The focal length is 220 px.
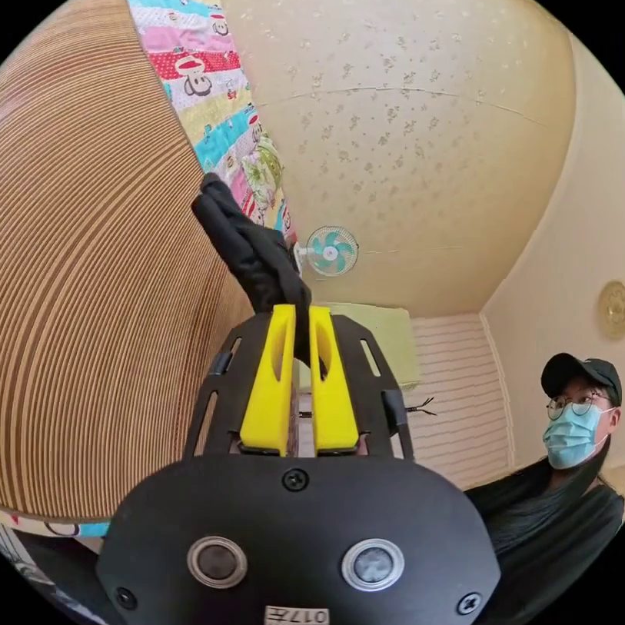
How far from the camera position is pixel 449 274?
2.15 metres

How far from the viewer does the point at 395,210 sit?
4.955ft

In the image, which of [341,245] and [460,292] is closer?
[341,245]

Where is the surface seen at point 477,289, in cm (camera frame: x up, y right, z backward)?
(29.8, 217.0, -236.2)

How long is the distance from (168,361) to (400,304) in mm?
2642

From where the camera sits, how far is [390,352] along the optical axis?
2319 mm

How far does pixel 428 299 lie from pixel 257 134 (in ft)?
8.26

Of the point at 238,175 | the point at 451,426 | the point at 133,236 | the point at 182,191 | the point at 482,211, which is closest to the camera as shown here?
the point at 133,236

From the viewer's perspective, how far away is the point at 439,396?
7.519 ft

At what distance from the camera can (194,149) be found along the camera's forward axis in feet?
1.53

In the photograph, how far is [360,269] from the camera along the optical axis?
2.09 metres

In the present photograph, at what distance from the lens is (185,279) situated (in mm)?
472

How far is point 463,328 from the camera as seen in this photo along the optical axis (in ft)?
9.07

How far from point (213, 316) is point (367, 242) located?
157.3 centimetres

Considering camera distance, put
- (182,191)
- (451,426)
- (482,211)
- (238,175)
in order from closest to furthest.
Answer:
(182,191) < (238,175) < (482,211) < (451,426)

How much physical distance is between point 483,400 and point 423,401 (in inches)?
37.88

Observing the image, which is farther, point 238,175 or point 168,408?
point 238,175

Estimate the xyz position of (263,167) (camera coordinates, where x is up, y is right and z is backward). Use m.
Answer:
(0.725, -0.241, -0.922)

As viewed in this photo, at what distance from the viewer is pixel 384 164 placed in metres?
1.20

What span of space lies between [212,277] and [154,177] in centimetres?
31.9

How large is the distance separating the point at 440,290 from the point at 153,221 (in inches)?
109.21

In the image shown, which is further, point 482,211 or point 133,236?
point 482,211

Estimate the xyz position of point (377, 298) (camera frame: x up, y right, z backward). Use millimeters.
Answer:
(163, 776, -2499)
